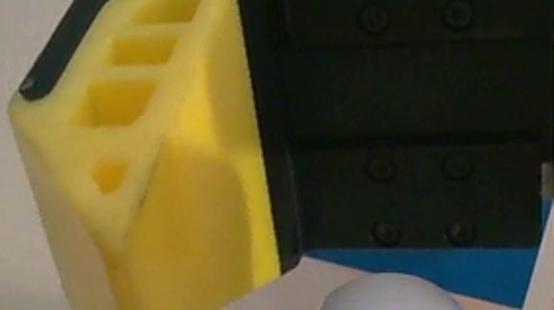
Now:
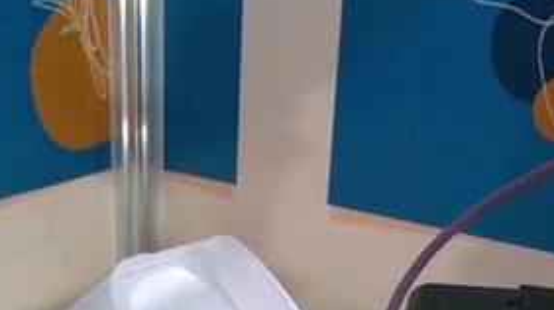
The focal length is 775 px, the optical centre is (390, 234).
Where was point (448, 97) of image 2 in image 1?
hidden
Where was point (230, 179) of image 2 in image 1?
out of view
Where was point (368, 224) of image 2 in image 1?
hidden
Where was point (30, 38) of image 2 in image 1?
out of view
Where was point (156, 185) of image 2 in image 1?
out of view
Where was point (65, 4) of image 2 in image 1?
out of view
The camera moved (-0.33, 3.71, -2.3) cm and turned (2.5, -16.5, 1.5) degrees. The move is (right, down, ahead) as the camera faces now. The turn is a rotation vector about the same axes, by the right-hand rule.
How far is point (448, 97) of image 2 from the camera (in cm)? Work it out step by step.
In image 1: hidden, so can't triangulate
Estimated depth ≈ 72.5 cm
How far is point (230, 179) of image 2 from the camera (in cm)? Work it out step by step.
In image 1: out of view, so can't triangulate
Estimated depth ≈ 84.5 cm
